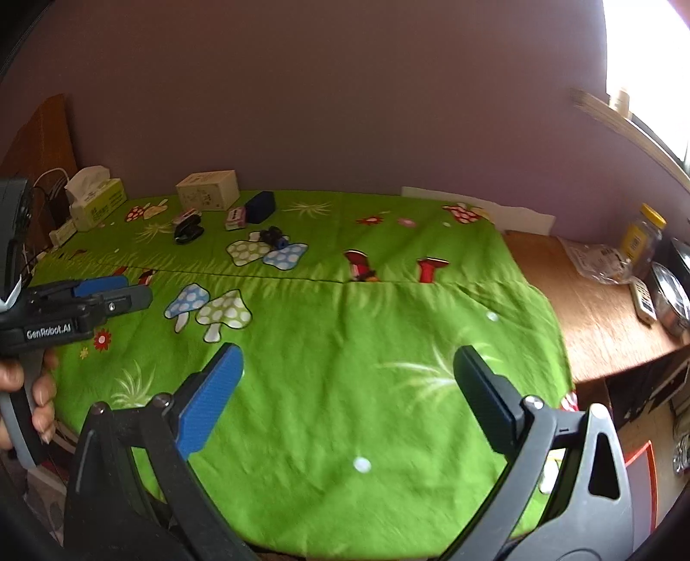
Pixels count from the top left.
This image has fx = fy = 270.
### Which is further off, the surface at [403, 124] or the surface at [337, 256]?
The surface at [403, 124]

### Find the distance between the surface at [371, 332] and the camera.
21.1 centimeters

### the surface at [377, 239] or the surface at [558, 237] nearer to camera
The surface at [377, 239]

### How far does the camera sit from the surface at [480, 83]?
28.0 centimeters

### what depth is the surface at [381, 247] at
29.6 centimeters

